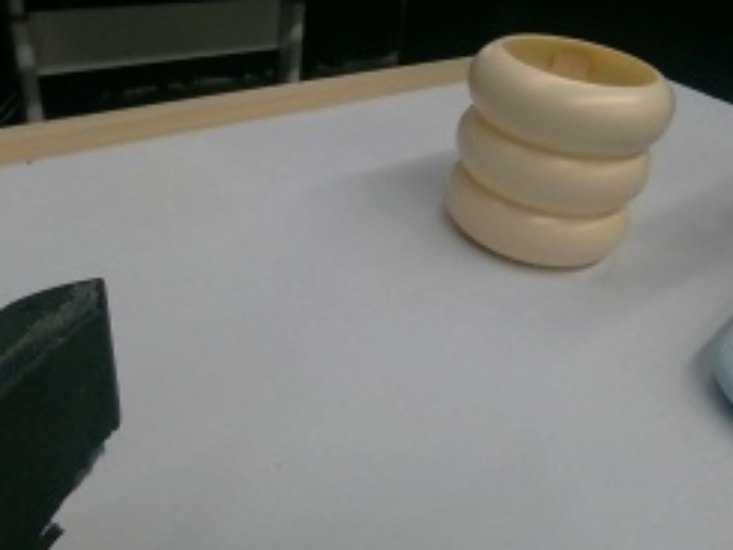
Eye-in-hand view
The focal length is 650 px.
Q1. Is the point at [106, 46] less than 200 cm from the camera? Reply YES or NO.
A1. YES

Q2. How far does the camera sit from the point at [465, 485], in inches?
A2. 9.0 in

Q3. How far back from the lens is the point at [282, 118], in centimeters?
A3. 45.6 cm

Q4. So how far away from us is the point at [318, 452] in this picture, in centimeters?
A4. 23.2 cm

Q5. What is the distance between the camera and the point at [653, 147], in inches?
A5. 19.7 in

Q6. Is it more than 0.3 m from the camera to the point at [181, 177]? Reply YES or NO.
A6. YES

